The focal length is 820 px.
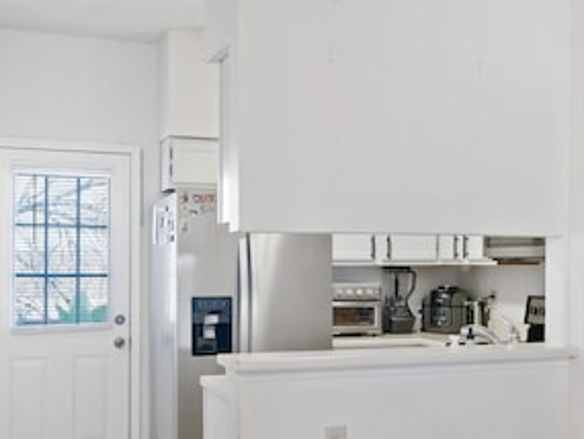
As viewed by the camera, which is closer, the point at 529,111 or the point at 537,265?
the point at 529,111

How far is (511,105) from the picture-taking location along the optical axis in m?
3.13

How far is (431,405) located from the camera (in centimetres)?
288

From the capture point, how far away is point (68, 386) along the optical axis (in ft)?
16.8

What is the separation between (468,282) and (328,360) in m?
3.10

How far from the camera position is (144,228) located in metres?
5.28

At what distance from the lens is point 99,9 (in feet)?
15.4

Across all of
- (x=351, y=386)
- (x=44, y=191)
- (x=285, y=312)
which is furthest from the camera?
(x=44, y=191)

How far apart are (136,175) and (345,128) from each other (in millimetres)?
2648

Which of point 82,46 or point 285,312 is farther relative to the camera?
point 82,46

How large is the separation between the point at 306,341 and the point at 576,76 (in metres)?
1.99

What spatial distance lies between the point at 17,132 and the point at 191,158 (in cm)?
111

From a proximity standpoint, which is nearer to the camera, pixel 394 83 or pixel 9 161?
pixel 394 83

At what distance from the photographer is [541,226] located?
3.14 meters

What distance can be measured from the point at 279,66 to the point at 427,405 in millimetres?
1289

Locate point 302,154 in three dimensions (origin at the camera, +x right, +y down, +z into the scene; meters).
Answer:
(0.04, -0.22, 2.86)

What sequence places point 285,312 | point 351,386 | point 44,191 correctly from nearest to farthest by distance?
point 351,386 < point 285,312 < point 44,191

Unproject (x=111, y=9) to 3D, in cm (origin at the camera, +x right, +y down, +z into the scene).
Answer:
(-100, -116, 470)

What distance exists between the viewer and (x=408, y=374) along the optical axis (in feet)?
9.39

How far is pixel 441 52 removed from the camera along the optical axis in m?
3.06

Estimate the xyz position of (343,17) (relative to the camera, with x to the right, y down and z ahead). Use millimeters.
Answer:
(182, -705, 2939)

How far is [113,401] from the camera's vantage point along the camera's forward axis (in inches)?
204

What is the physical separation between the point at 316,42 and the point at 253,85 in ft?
0.93
